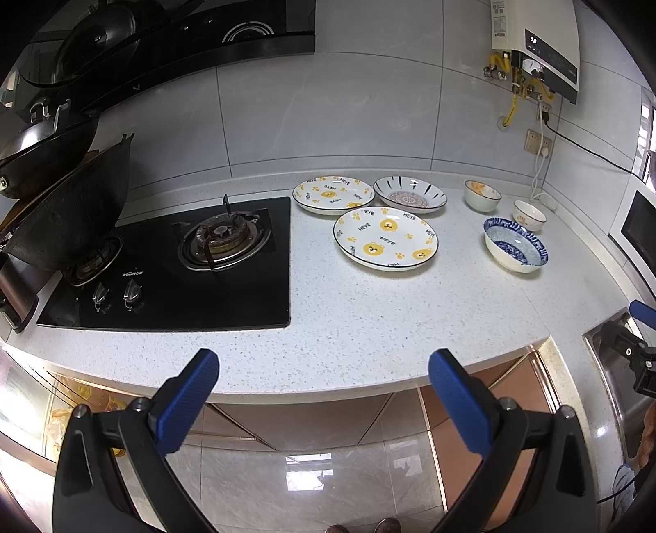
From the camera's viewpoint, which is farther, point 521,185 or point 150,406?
point 521,185

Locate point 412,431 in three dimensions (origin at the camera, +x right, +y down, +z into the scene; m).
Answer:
(0.313, 0.558, 0.741)

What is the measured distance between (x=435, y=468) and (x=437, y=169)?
43.52 inches

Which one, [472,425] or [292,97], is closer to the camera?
[472,425]

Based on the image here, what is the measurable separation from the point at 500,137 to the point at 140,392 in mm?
1084

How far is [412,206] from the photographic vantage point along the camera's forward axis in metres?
0.543

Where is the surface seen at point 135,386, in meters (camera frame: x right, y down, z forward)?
(-0.270, 0.156, 0.256)

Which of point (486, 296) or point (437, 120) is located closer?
point (486, 296)

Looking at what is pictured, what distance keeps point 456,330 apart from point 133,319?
1.666ft

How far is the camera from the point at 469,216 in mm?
553

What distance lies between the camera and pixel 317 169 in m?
0.638

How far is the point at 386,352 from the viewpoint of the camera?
302 millimetres

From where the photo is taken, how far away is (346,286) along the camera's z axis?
1.270ft

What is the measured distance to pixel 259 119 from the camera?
20.62 inches

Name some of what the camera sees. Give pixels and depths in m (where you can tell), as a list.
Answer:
- large bear plate [385, 239]: 0.471 m
- small white bowl [529, 215]
- wok [69, 209]
- patterned plate [411, 194]: 0.626 m
- blue bowl [515, 244]: 0.458 m
- speckled white counter [349, 311]: 0.352 m

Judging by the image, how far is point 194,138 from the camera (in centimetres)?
52.4

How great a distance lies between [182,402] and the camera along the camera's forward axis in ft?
0.232

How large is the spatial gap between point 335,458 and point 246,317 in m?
0.812
